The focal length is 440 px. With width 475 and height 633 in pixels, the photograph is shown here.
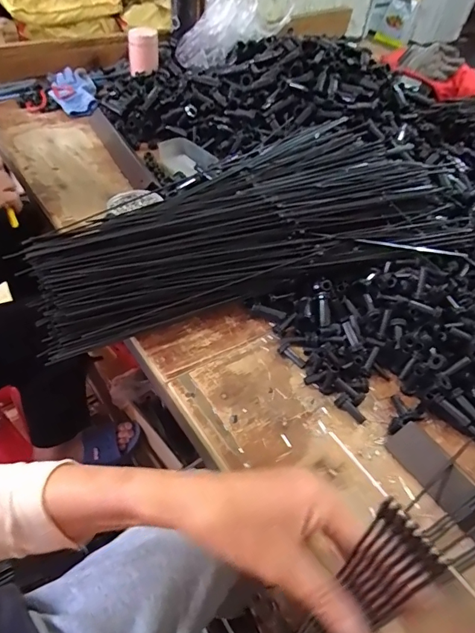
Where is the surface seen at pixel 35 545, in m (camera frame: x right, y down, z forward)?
(-0.148, 0.168, 0.303)

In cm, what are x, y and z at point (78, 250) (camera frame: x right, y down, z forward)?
(-19.0, -7.9, 51.9)

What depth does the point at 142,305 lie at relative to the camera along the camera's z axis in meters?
0.52

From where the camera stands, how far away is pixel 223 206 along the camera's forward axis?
1.897 feet

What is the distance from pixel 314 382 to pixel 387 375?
0.10 meters

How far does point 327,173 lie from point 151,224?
0.27 m

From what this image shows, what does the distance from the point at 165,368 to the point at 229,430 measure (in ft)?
0.36

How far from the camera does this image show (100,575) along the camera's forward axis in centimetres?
42.3

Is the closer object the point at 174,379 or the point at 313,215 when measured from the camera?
the point at 174,379

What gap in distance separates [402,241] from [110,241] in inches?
14.97

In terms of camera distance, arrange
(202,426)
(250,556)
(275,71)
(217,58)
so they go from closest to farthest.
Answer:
(250,556) < (202,426) < (275,71) < (217,58)

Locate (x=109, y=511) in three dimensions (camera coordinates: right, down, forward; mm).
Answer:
(-84, 128, 275)

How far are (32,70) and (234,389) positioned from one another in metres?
0.96

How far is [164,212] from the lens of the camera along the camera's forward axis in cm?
57.3

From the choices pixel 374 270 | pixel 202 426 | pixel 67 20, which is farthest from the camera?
pixel 67 20

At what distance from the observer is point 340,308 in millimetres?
562

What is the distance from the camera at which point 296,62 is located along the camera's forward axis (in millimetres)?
852

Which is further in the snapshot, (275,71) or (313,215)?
(275,71)

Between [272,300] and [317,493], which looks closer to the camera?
[317,493]

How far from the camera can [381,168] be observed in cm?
65.0

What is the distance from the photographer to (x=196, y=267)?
0.54 metres

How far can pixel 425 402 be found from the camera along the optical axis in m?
0.49

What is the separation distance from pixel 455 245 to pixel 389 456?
1.048 feet
